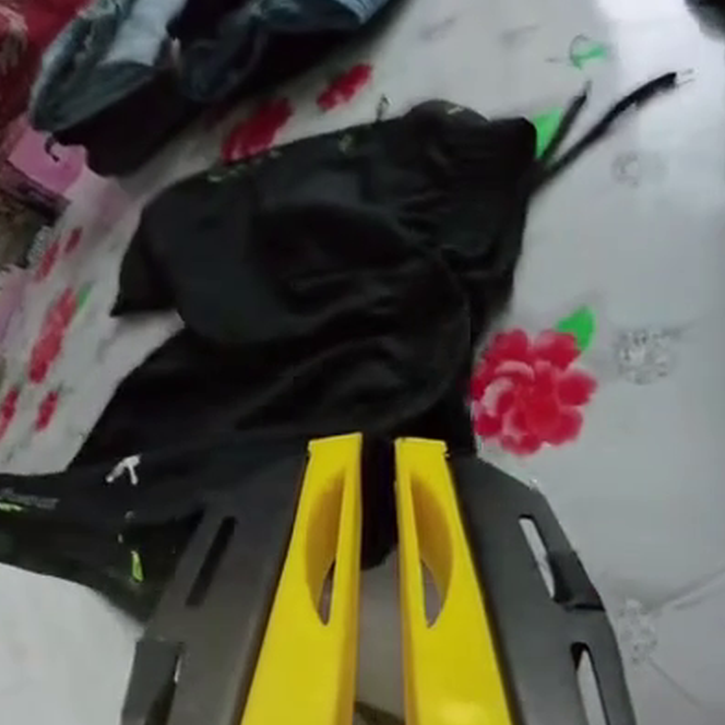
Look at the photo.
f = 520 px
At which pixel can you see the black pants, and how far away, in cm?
column 334, row 261, 40.2 cm
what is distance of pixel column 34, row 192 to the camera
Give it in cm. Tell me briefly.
The camera is 119.6 cm from pixel column 34, row 192.
